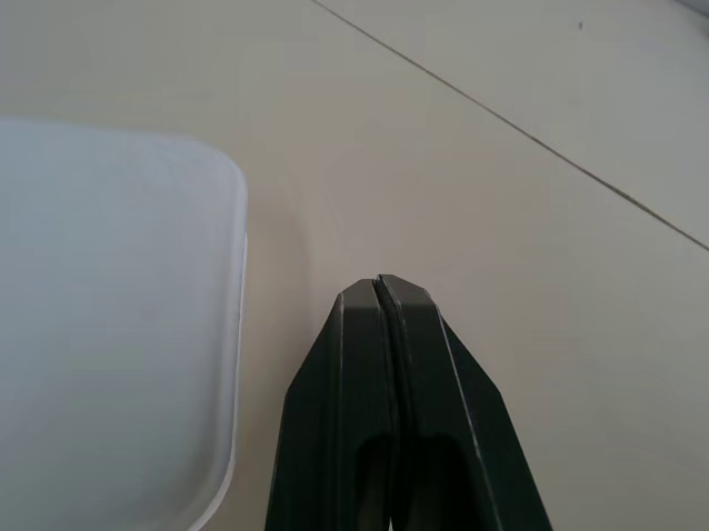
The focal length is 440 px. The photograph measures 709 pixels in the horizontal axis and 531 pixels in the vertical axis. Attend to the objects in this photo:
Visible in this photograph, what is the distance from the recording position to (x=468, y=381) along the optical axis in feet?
0.203

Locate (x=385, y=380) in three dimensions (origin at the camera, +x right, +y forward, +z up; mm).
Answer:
(4, 61, -16)

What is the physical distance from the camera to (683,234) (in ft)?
0.614

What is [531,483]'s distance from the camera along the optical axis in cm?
5.4

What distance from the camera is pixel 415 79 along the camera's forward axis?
8.56 inches

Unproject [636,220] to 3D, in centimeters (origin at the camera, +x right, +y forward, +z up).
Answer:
(11.9, 18.5, 1.9)

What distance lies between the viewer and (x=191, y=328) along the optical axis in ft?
0.285

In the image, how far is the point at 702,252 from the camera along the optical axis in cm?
18.1

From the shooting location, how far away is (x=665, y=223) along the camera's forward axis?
0.190m

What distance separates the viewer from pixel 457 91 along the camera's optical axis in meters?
0.217

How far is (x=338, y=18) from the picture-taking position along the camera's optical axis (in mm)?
240

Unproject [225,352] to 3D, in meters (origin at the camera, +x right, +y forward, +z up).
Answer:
(-0.026, 0.087, -0.017)
